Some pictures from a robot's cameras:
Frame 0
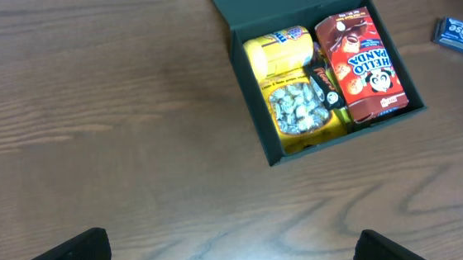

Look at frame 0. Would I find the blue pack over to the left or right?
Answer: right
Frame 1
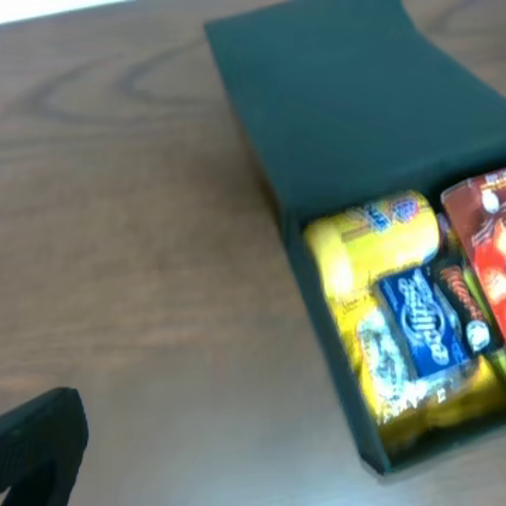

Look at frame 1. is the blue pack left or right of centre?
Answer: right
